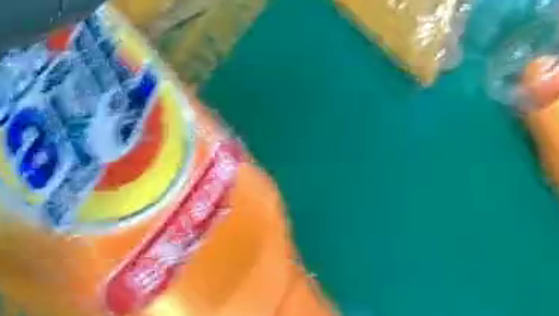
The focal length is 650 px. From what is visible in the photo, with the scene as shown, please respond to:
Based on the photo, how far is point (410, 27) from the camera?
0.363m

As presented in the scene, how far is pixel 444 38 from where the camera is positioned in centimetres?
37.9

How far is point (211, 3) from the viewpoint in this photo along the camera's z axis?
28.7 centimetres

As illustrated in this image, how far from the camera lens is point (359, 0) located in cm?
34.6

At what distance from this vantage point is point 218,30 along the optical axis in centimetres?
28.5

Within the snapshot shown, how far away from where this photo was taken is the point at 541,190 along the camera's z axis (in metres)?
0.402

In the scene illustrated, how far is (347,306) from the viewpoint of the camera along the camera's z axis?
28.0cm

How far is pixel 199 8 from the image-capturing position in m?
0.282

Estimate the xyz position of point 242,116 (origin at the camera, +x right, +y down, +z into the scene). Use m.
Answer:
(-0.016, -0.018, 0.279)
